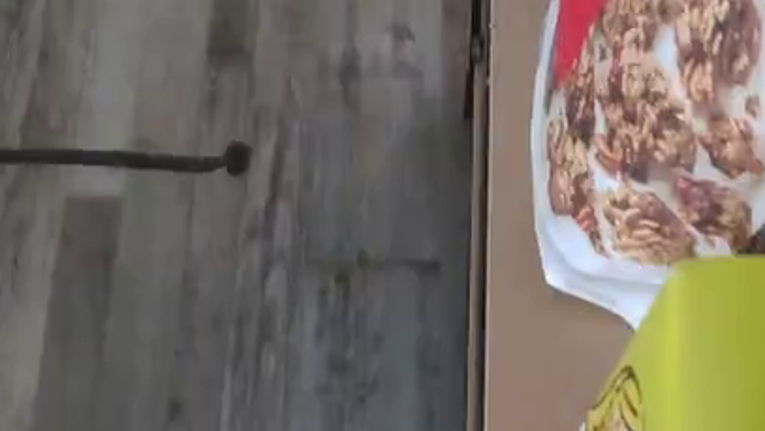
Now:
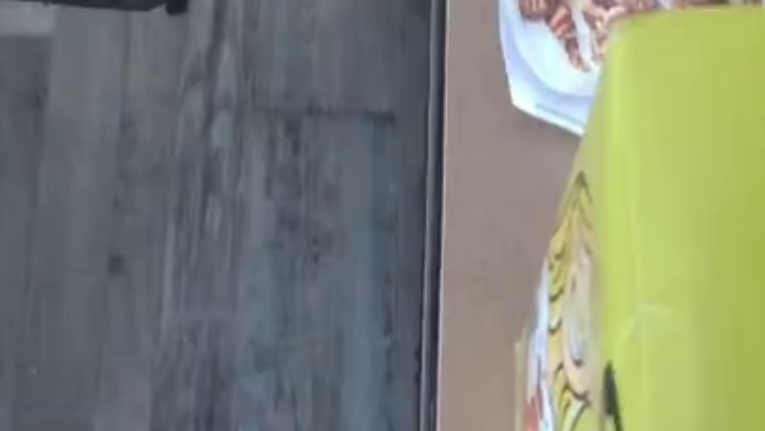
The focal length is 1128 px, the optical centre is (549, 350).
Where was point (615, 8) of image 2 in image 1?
[631, 210]
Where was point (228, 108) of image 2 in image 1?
[283, 261]
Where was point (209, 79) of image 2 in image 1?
[266, 236]
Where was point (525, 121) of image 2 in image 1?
[556, 296]
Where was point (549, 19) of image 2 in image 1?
[576, 215]
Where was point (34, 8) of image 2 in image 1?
[106, 172]
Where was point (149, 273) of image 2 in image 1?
[206, 418]
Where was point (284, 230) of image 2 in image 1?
[333, 375]
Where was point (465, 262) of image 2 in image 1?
[505, 422]
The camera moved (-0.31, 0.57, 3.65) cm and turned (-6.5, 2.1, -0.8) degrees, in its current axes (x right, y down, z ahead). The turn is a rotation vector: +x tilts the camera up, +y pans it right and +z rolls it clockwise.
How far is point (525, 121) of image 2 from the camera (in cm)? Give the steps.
In image 1: (556, 296)
Lens distortion: small
Without the rotation = (556, 296) rotated by (6.5, -2.1, 0.8) degrees = (516, 166)
Shift in y = 166 - 121 = 45 px
Pixels from centre = 166 - 350 = -184 px
Depth = (focal length * move down - pixels from centre * move ahead) / shift = (1128 * 0.57 - (-184) * 3.65) / 45 = (642.96 - (-671.6)) / 45 = 1314.56 / 45 = 29.2 cm
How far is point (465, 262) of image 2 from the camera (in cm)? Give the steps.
In image 1: (505, 422)
Lens distortion: small
Without the rotation = (505, 422) rotated by (6.5, -2.1, 0.8) degrees = (463, 293)
Shift in y = 293 - 262 = 31 px
Pixels from centre = 293 - 350 = -57 px
Depth = (focal length * move down - pixels from centre * move ahead) / shift = (1128 * 0.57 - (-57) * 3.65) / 31 = (642.96 - (-208.05)) / 31 = 851.01 / 31 = 27.5 cm
